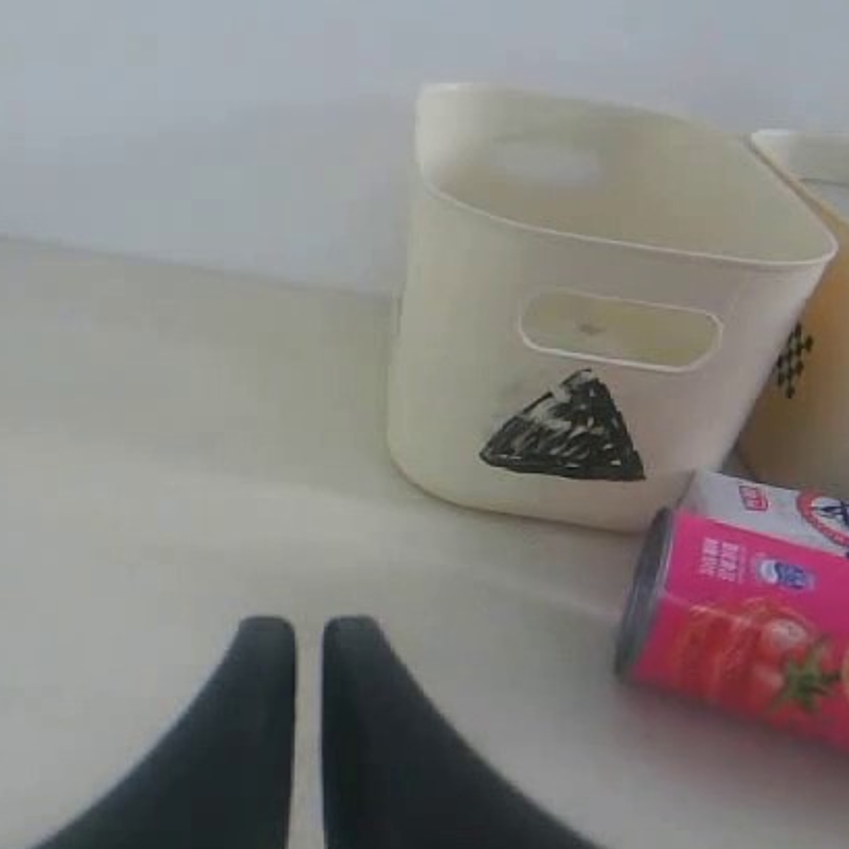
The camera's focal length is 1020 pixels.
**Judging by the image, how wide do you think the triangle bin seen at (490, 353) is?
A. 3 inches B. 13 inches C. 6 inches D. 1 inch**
C

